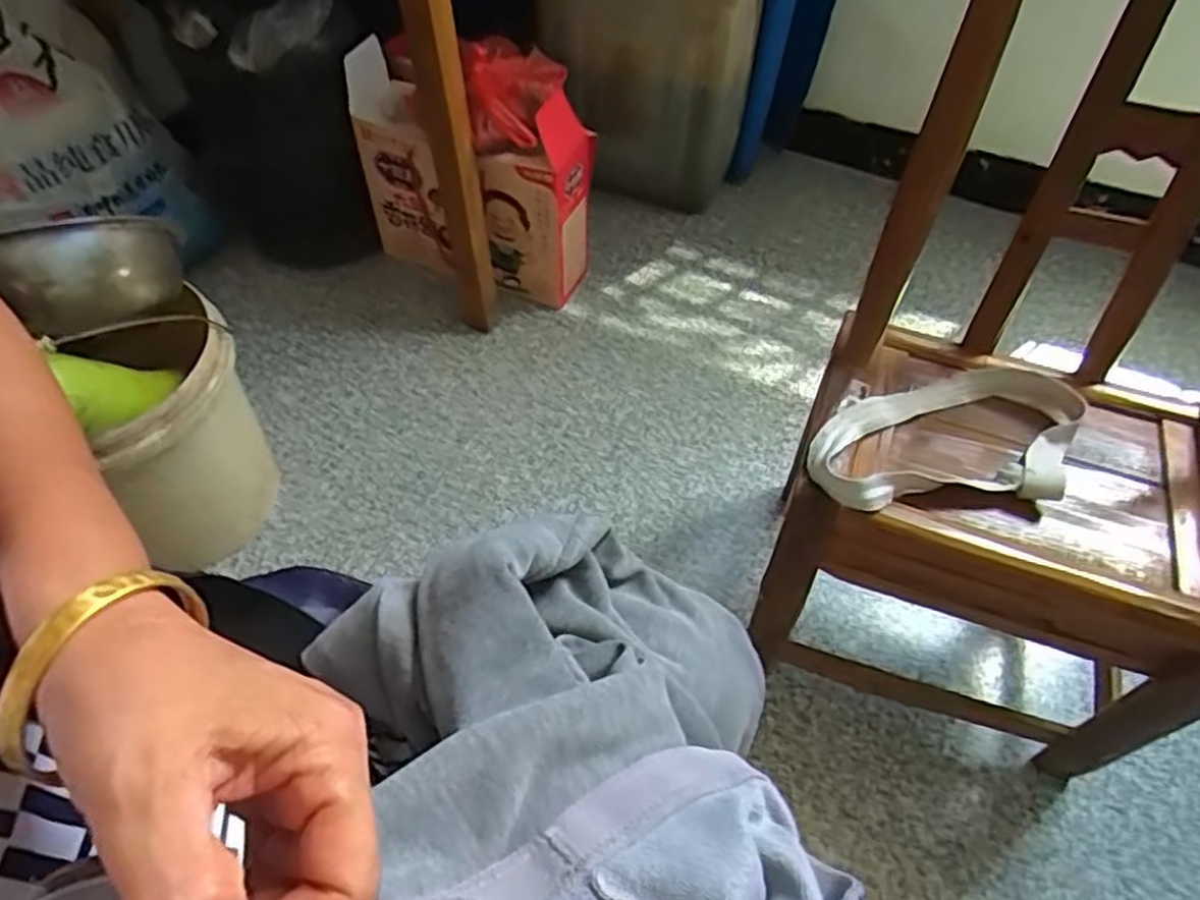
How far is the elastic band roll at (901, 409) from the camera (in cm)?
63.1
